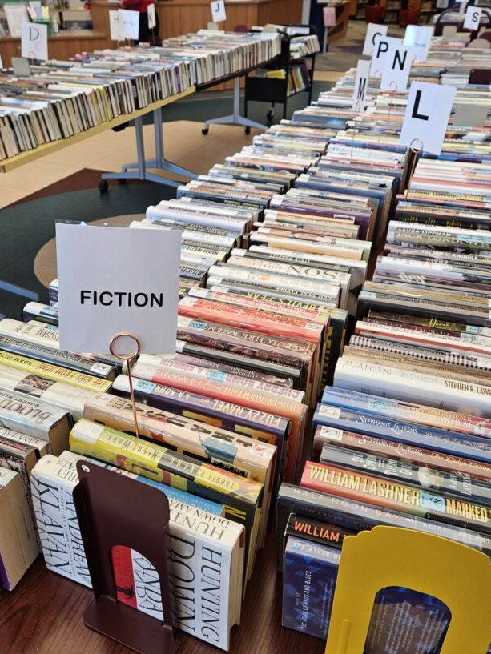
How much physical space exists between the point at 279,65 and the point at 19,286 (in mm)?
4381

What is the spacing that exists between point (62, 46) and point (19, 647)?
766cm

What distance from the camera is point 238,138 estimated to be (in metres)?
6.14

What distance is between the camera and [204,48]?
180 inches

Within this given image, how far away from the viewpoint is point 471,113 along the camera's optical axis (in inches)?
101

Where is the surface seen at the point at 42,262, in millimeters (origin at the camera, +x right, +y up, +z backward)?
(-1315, 414, -3471)

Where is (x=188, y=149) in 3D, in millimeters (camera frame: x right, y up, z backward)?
(-606, 1886, -5744)

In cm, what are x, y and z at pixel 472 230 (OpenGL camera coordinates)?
(68, 29, -164)

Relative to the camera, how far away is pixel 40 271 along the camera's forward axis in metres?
3.37

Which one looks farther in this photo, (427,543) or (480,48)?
(480,48)

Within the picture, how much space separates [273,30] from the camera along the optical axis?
223 inches

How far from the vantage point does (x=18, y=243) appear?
372cm

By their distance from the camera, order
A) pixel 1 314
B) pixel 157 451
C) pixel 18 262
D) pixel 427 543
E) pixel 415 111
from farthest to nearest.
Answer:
pixel 18 262, pixel 1 314, pixel 415 111, pixel 157 451, pixel 427 543

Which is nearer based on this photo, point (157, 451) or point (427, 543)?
point (427, 543)

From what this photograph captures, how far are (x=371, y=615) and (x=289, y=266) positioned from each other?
85 centimetres

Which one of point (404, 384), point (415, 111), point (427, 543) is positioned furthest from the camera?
point (415, 111)

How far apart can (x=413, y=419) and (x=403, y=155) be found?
58.8 inches

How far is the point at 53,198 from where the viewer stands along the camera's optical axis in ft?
14.6

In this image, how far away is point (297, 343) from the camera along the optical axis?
1.09 metres

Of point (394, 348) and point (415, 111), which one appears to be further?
point (415, 111)

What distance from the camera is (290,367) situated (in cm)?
104

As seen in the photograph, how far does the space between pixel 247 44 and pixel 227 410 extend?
15.7 feet

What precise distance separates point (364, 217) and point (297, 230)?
0.76 ft
